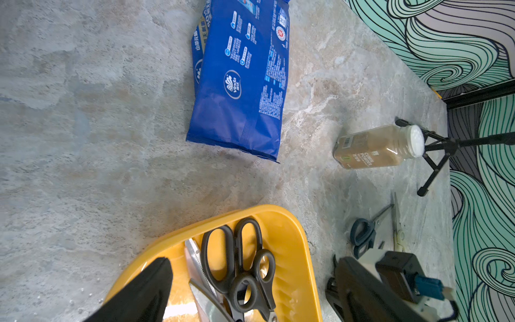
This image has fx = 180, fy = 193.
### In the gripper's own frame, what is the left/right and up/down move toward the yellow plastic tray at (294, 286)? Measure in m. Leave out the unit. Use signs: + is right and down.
0.043, 0.110

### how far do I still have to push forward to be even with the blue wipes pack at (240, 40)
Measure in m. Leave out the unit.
0.163

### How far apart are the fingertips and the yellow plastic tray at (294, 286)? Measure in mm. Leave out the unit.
131

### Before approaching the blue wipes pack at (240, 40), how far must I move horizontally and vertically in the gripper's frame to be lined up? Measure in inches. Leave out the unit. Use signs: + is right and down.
-0.6, -4.4

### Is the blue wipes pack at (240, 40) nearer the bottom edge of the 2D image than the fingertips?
no

